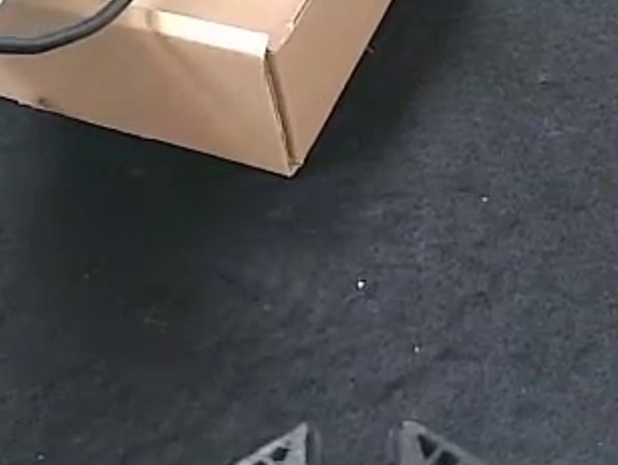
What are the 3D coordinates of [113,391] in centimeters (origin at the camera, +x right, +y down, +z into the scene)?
(-5.2, 4.3, 24.8)

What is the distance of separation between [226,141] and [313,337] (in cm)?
6.8

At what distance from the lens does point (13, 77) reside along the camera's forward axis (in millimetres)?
304

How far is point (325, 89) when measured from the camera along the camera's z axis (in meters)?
0.285

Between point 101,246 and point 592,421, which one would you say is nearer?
point 592,421

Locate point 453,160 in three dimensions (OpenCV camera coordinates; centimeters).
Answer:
(4.4, -2.2, 27.6)

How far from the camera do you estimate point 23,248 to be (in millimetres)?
278

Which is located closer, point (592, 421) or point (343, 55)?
point (592, 421)

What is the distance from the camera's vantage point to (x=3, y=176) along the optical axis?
0.960 feet

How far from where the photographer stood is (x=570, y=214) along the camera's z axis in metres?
0.259

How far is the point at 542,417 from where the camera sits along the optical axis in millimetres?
226

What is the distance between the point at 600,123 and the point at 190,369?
0.468ft

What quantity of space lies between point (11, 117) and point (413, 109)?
128mm

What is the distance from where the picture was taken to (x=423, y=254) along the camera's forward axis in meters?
0.258

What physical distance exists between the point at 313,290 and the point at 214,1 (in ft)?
0.408

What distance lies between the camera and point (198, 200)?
0.279 meters

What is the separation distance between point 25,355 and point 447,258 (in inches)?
4.73

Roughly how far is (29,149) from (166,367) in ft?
0.300

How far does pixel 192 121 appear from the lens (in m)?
0.279

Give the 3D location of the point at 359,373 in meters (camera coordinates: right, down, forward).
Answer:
(0.013, 0.037, 0.240)
